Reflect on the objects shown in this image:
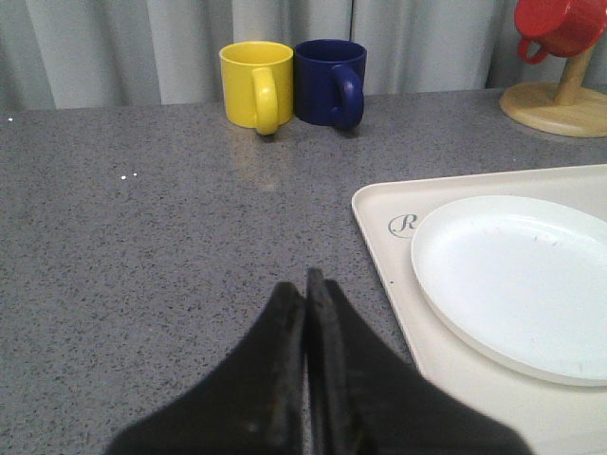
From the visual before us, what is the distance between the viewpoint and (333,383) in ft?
0.261

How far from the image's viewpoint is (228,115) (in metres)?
0.585

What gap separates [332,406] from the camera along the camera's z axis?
0.078 metres

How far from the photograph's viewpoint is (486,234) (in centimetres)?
39.9

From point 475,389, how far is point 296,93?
1.315 ft

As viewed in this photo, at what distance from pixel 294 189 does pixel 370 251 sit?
124 mm

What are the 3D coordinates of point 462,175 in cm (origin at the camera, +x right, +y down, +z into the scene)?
(16.4, -3.2, 48.3)

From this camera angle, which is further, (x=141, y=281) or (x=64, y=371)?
(x=141, y=281)

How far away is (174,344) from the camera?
0.311 meters

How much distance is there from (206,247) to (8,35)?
44.0cm

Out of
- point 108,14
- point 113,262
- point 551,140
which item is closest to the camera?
point 113,262

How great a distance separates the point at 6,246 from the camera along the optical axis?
1.279 feet

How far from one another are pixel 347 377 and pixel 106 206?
41.4 cm

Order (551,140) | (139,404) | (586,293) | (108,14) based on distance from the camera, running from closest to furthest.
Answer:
1. (139,404)
2. (586,293)
3. (551,140)
4. (108,14)

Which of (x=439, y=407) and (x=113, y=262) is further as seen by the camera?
(x=113, y=262)

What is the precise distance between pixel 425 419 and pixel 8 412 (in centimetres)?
29.7

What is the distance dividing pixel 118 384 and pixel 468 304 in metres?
0.240

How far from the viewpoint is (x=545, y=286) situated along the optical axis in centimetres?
35.0

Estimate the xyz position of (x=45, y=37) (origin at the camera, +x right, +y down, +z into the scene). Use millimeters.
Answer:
(-311, -203, 562)

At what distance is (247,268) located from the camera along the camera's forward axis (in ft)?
1.210

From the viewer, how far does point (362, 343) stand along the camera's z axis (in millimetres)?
84

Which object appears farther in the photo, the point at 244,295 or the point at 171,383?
the point at 244,295

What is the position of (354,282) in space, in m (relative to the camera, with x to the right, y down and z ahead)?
(0.038, 0.059, 0.357)
